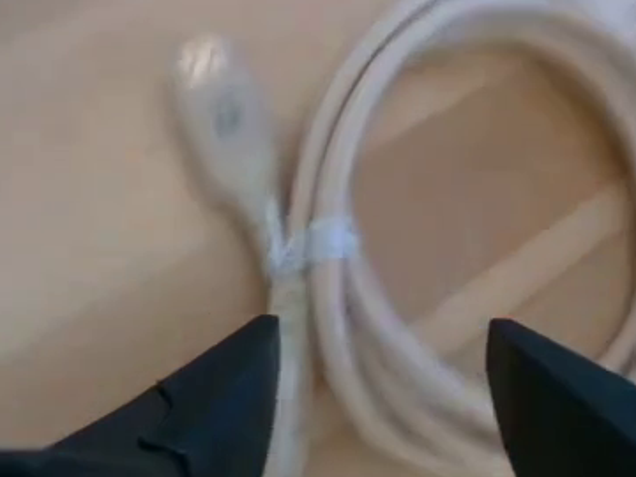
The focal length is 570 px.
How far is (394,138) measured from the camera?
0.533 ft

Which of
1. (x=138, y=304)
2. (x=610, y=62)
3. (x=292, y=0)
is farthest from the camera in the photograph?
(x=610, y=62)

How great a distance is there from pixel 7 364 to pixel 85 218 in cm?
3.7

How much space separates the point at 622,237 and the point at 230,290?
0.407 feet

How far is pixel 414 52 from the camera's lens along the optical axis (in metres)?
0.16

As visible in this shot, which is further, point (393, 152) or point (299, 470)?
point (393, 152)

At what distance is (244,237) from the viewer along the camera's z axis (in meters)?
0.15

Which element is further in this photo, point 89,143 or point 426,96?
point 426,96

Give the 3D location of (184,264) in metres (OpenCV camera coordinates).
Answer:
(-0.033, 0.006, 0.142)

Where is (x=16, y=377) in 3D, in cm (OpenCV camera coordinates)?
(-6.8, 3.1, 12.9)

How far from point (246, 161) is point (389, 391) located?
71 millimetres

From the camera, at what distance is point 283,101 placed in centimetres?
15.5

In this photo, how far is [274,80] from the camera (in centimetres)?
15.5

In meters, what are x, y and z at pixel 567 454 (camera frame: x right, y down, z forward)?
(0.034, 0.029, 0.076)

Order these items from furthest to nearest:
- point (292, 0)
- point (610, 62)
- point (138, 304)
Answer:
1. point (610, 62)
2. point (292, 0)
3. point (138, 304)

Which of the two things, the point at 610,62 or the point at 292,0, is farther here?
the point at 610,62

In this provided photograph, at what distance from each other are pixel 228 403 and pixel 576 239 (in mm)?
138

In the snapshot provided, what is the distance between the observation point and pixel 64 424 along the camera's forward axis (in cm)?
13.0

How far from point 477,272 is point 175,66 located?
10.0cm

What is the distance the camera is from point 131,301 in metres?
0.14

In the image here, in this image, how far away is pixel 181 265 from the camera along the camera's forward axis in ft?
0.47

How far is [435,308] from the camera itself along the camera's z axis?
158 mm

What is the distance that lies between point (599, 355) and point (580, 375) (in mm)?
104
